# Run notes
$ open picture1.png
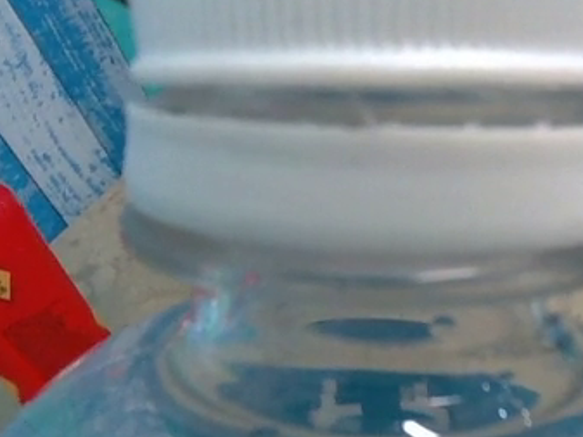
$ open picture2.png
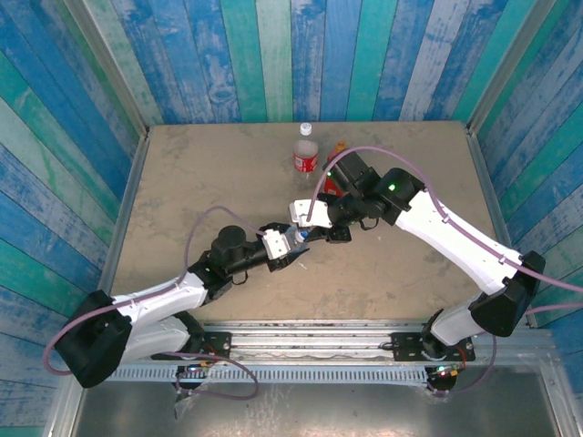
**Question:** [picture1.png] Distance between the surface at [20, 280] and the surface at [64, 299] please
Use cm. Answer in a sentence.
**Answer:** The vector from the surface at [20, 280] to the surface at [64, 299] has a length of 2.3 centimetres.

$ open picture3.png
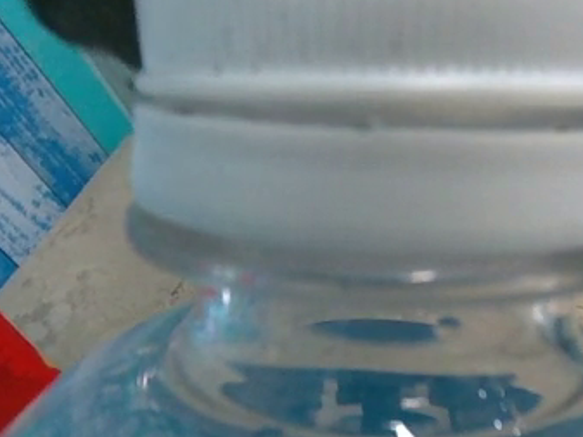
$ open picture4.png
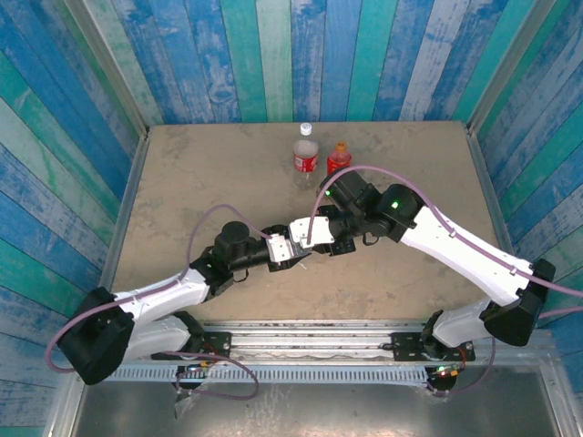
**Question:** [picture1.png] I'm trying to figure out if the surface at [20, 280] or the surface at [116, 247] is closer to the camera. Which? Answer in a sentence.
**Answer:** Between the surface at [116, 247] and the surface at [20, 280], the nearer to the camera turns out to be the surface at [20, 280].

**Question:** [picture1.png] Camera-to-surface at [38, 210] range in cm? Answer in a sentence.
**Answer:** The z-distance from the camera to the surface at [38, 210] is 71.3 centimetres.

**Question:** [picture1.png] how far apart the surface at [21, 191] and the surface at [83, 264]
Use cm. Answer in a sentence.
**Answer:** distance from the surface at [21, 191] to the surface at [83, 264] is roughly 12.8 centimetres

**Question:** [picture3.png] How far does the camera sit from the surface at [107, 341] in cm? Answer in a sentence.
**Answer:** The distance from the camera to the surface at [107, 341] is 50.7 centimetres.

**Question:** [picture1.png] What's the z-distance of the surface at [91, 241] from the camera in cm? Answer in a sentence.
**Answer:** The distance from the camera to the surface at [91, 241] is 66.7 centimetres.

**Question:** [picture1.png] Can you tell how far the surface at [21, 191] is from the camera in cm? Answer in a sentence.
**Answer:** The camera depth at the surface at [21, 191] is 70.0 centimetres.

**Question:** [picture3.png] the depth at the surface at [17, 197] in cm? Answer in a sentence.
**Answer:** The camera depth at the surface at [17, 197] is 74.0 centimetres.

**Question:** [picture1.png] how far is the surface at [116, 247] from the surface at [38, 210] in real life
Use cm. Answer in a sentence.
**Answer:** The direct distance between the surface at [38, 210] and the surface at [116, 247] works out to 13.3 centimetres.

